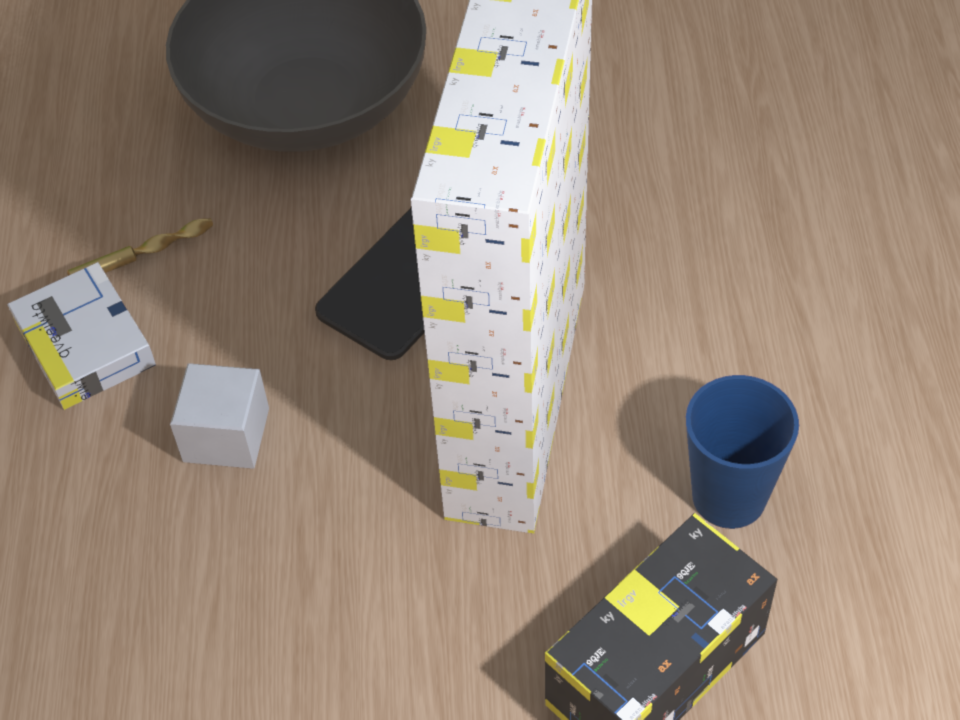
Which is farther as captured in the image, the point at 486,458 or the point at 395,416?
the point at 395,416

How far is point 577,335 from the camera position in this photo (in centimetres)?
114.1

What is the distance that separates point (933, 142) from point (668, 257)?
23.5 cm

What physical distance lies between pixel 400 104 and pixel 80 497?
41.0cm

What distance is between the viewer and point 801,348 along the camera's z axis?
3.699 feet

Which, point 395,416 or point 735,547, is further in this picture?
point 395,416

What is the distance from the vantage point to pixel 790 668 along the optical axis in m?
0.988

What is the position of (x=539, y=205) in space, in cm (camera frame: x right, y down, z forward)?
(3.1, -7.9, 83.2)

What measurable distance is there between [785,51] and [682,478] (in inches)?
16.29

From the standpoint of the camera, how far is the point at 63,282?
3.783ft

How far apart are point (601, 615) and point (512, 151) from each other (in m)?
0.282

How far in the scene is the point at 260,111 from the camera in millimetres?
1275

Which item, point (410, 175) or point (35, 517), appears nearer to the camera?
point (35, 517)

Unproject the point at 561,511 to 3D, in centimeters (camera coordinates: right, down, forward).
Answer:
(5.3, 9.9, 105.8)

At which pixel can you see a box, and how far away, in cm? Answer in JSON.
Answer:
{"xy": [81, 335], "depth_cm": 112.5}

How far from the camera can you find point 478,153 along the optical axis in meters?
0.818

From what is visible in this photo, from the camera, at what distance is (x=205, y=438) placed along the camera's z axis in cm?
106.0

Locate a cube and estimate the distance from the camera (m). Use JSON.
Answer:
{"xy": [220, 415], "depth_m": 1.052}

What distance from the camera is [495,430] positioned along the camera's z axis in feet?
3.142
